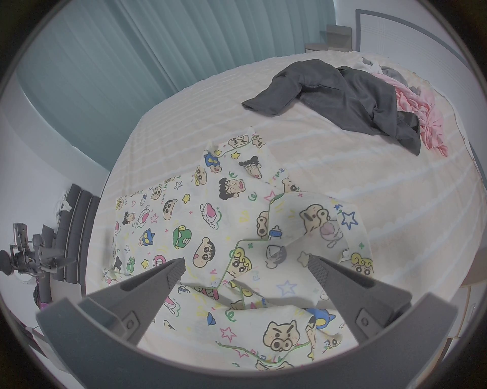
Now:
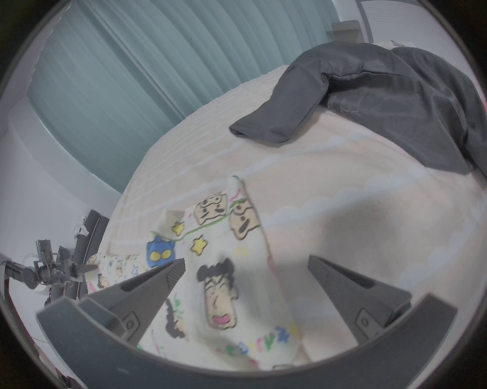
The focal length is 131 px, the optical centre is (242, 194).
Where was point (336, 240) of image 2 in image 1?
[296, 147]
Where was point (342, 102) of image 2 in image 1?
[307, 98]
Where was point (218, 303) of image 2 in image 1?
[252, 171]
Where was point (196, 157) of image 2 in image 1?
[214, 119]
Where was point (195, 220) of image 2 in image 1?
[229, 146]
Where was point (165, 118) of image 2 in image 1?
[158, 89]
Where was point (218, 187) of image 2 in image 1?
[239, 133]
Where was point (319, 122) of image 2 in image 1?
[293, 107]
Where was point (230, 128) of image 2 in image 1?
[243, 103]
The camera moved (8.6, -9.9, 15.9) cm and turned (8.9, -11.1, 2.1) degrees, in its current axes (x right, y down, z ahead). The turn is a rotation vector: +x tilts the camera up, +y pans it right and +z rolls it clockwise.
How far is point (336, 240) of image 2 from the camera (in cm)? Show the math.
In image 1: (296, 147)
Lens distortion: too large to triangulate
Depth ≈ 8.2 cm
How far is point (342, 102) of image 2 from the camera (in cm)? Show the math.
In image 1: (307, 98)
Lens distortion: too large to triangulate
Depth ≈ 13.4 cm
